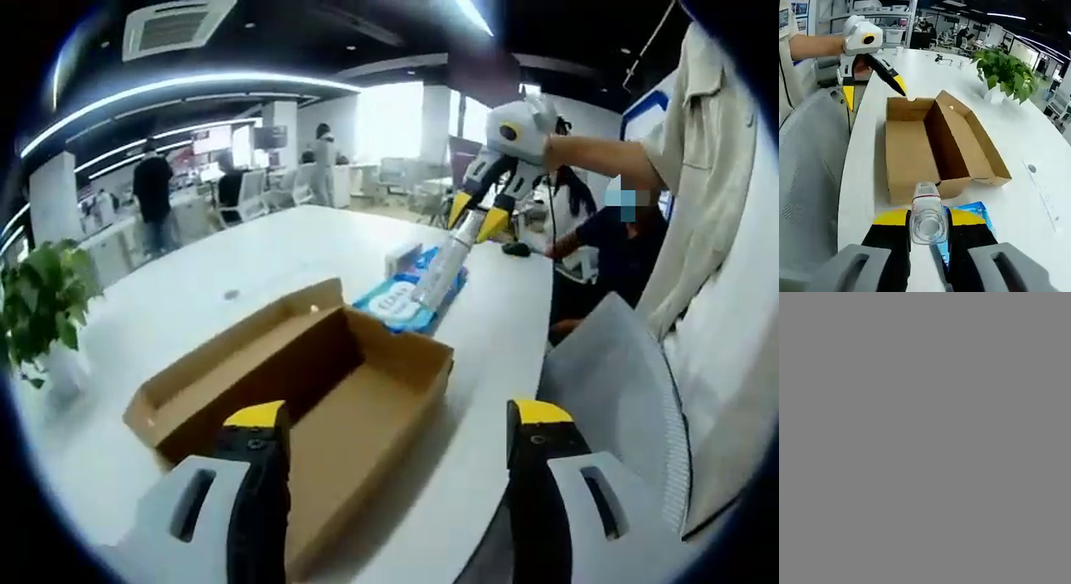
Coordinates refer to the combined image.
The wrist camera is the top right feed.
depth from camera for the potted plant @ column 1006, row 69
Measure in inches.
21.6 inches

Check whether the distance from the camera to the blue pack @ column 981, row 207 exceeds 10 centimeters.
yes

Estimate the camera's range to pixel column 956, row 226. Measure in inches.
3.2 inches

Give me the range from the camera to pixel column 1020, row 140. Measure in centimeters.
54.2 centimeters

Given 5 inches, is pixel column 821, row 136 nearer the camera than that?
no

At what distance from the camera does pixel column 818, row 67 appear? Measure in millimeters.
1534 millimeters

